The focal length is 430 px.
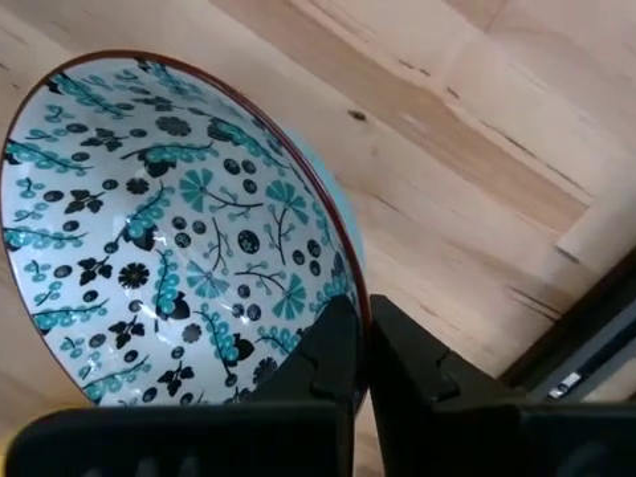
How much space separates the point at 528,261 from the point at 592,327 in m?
0.036

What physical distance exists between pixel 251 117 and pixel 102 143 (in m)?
0.065

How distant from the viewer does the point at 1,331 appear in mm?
214

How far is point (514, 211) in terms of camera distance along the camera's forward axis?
170 millimetres

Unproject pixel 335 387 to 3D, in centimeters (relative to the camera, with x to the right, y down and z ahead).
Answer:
(0.3, 2.2, 6.2)

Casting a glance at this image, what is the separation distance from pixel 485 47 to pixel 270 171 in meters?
0.088

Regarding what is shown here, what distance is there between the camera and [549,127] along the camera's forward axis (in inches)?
6.17

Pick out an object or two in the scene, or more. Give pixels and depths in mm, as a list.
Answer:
- white blue-green-patterned ceramic mini bowl (176, 239): 157 mm

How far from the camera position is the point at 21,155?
12.8cm

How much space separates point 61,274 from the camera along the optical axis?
0.145 meters

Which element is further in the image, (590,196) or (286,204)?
(590,196)

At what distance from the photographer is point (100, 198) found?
146mm

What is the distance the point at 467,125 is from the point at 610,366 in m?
0.116

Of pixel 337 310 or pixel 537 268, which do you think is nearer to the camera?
pixel 337 310

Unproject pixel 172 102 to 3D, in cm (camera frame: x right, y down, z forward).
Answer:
(-4.1, -3.8, 12.1)

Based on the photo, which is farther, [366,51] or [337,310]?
[366,51]

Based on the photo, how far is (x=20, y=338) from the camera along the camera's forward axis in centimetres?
21.5

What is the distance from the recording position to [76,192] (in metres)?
0.142
